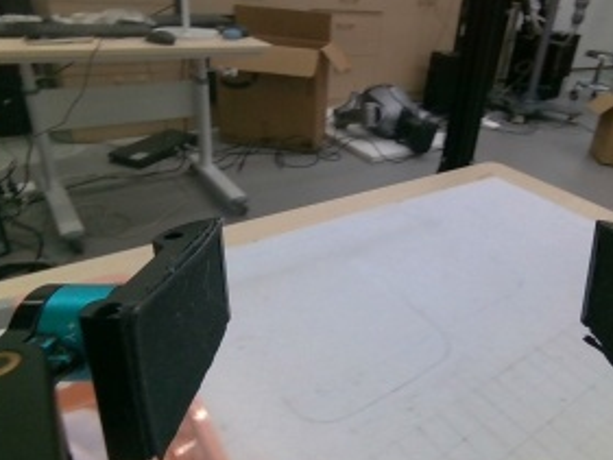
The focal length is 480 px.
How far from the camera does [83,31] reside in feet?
4.998

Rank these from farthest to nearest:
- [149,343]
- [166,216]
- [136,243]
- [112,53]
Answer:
1. [166,216]
2. [136,243]
3. [112,53]
4. [149,343]

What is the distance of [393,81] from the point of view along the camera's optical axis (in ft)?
10.504

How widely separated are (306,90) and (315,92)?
0.043 meters

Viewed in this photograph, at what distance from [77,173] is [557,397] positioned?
2169mm

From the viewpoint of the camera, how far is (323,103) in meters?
2.442

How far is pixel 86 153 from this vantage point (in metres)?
2.317

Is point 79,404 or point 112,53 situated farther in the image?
point 112,53

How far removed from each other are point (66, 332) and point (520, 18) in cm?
410.7

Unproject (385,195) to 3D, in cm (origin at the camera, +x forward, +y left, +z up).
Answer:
(64.8, -11.0, 4.8)

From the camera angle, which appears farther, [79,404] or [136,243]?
[136,243]

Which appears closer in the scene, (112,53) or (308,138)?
(112,53)

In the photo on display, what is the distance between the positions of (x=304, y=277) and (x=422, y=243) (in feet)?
0.480

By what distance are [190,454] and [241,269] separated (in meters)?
0.202

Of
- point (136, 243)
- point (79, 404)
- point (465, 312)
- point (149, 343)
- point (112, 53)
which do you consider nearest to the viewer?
point (149, 343)

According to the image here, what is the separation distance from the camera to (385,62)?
3.094 metres

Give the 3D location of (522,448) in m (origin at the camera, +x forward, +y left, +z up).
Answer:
(0.294, -0.140, -0.142)

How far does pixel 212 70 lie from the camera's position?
233.1 centimetres

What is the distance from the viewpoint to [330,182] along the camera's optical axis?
7.083 ft

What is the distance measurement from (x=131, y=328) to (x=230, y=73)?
95.46 inches

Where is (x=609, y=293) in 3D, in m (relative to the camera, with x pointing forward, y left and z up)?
(0.083, -0.057, -0.012)

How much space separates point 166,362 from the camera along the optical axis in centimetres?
7.3

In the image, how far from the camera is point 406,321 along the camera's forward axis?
399mm
